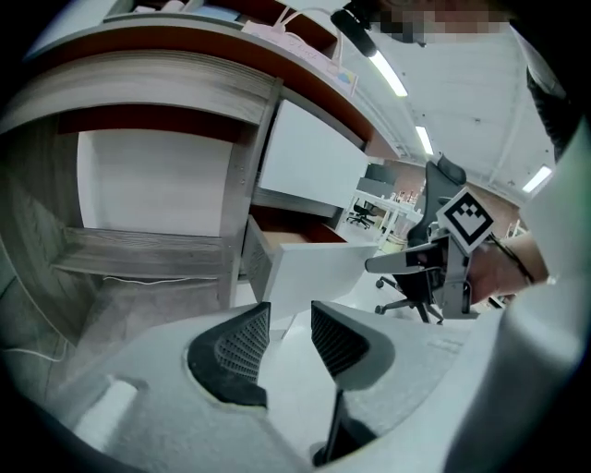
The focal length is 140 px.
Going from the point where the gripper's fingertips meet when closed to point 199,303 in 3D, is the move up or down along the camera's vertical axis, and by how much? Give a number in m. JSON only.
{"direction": "down", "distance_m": 0.253}

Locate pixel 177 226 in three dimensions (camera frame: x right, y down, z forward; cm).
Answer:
(-41.9, -3.1, 42.5)

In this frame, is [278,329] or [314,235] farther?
[278,329]

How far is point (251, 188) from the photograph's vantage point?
0.187 metres

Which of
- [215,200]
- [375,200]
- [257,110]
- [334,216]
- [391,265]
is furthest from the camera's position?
[375,200]

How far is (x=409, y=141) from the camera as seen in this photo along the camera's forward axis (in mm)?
2936

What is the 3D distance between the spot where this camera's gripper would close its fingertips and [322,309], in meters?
0.021

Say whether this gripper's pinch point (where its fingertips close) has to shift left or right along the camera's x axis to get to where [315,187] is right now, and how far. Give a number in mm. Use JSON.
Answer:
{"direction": "right", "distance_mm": 30}

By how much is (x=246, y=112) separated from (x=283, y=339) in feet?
2.303

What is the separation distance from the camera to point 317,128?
0.172 metres

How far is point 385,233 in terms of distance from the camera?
1.954 m

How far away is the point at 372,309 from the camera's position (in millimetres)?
845

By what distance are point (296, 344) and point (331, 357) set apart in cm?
56.9

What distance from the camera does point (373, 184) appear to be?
2.153 metres

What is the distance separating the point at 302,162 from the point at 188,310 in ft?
2.259

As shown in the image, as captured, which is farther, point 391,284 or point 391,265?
point 391,284

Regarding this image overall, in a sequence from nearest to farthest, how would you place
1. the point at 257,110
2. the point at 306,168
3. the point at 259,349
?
the point at 259,349
the point at 257,110
the point at 306,168

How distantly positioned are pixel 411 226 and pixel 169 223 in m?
2.729

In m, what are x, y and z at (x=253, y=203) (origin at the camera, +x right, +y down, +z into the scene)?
(-0.061, -0.050, 0.210)

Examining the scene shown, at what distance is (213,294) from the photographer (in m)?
0.588

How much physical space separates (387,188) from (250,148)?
8.172 ft

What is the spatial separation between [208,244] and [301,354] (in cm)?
56.3

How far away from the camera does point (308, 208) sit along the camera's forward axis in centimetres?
26.6

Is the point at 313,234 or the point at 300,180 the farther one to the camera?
the point at 313,234

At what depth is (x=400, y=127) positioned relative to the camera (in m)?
2.569

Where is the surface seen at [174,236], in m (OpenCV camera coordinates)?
(-0.373, 0.002, 0.366)

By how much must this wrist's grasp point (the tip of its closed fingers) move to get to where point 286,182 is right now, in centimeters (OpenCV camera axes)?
(-1.6, -12.9, 8.2)
